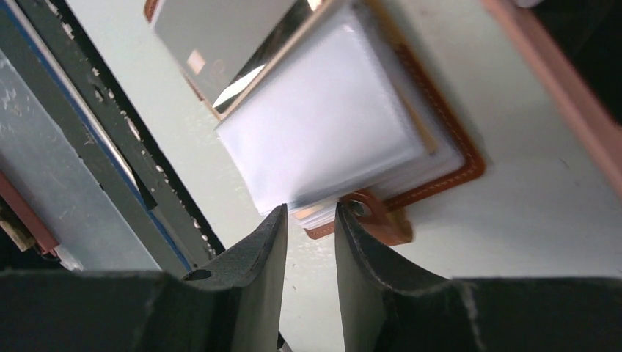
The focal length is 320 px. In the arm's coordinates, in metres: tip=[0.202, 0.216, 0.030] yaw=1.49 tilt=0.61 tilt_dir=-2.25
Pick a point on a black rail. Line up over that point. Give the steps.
Black rail: pixel (123, 135)
Spot straight below the gripper: (312, 209)
Offset right in the picture: about -0.185 m
Offset up in the picture: about -0.013 m, ignoring height (the point only appears above the landing spot because of the viewpoint)
Picture right, in the arm's axes = (cos(yaw), sin(yaw)) = (cos(1.49), sin(1.49)) = (0.081, 0.997)
Picture up, in the arm's axes = (-sin(yaw), cos(yaw)) = (-0.997, 0.081)
Move = offset right * picture right + offset up * picture up = -0.185 * (0.081, 0.997) + (-0.013) * (-0.997, 0.081) = (-0.002, -0.185) m
New position = tip + move = (0.202, 0.216) + (-0.002, -0.185) = (0.200, 0.031) m
Distance to move = sqrt((-0.002)^2 + (-0.185)^2) = 0.185 m
Already lined up (within 0.02 m)? 0.185 >= 0.02, so no
